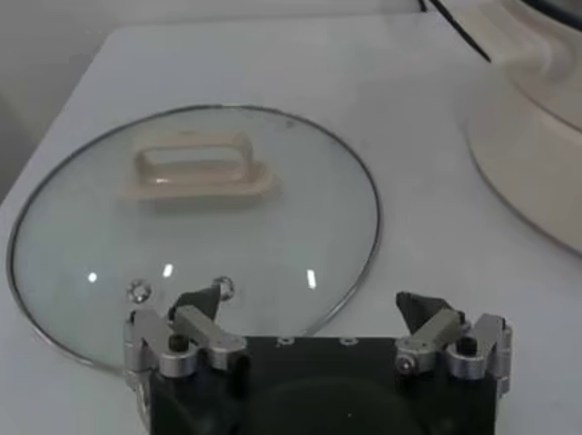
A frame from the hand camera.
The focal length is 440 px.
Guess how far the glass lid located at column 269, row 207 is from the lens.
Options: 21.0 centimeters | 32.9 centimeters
32.9 centimeters
